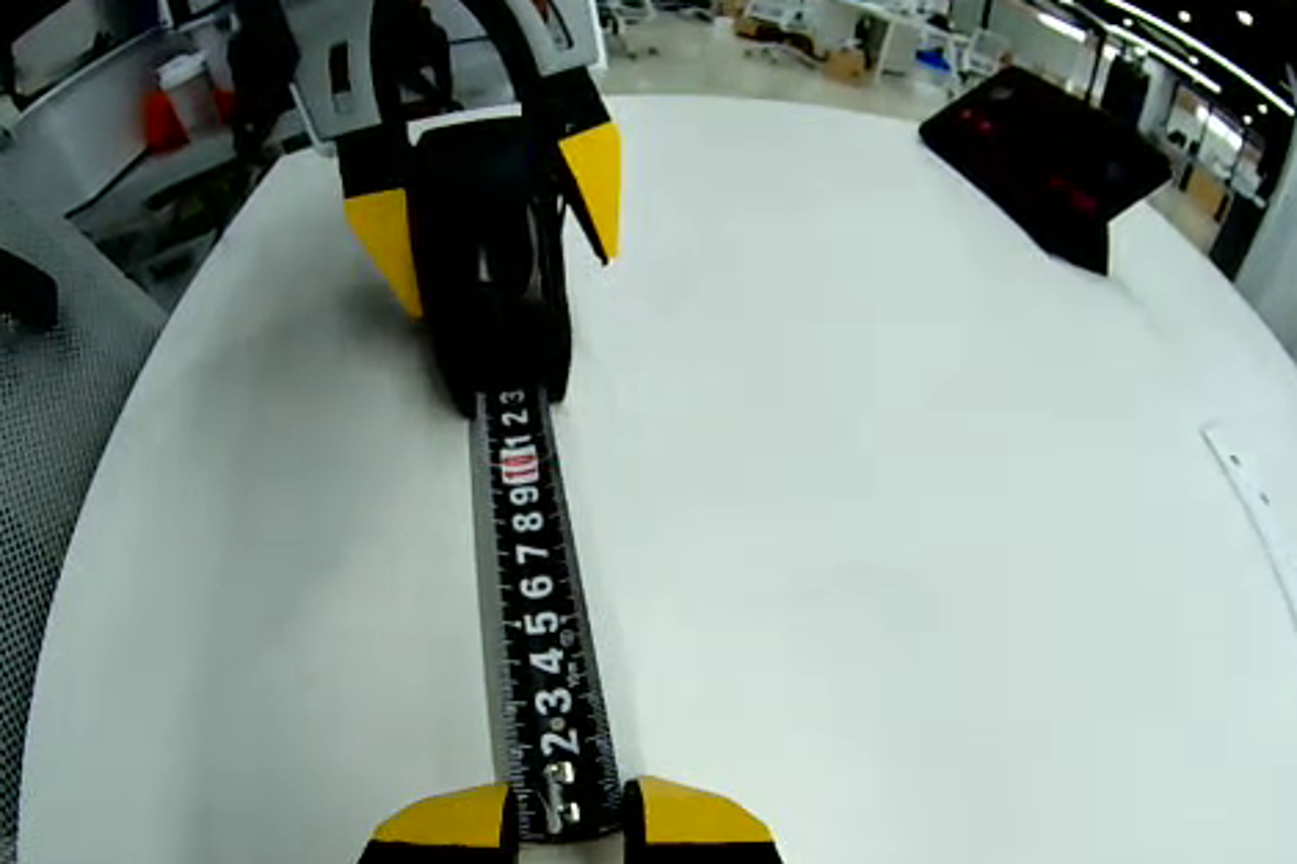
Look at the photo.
How wide is the black tape measure, for grasping purposes (centimetres)?
I'd estimate 2.3 centimetres.
How far off is the black tape measure from whoever took this picture (centimetres)?
11.6 centimetres from the camera.
